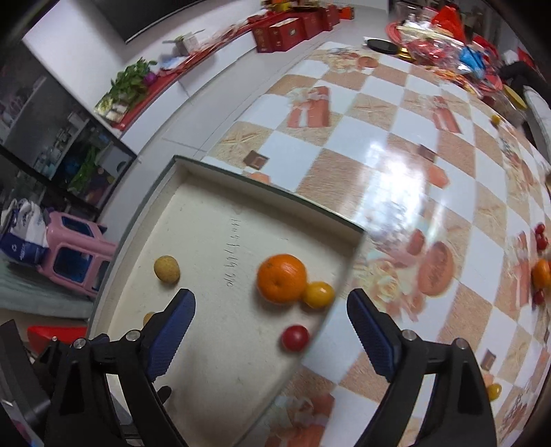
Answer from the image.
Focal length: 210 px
Relative to the camera, the spot at pixel (112, 326) sits at a depth of 7.8 inches.
From the lens, the spot at pixel (203, 70) is about 44.8 inches away.
Checking the spot at pixel (353, 378) against the spot at pixel (386, 215), the farther from the camera turns out to be the spot at pixel (386, 215).
The vector from the spot at pixel (388, 85) to the spot at pixel (269, 222) has a length of 11.5 inches.
From where the picture was taken, the spot at pixel (202, 118) is about 46.1 inches away.
Depth-wise, of the spot at pixel (388, 85) and the spot at pixel (269, 222), the nearer is the spot at pixel (269, 222).
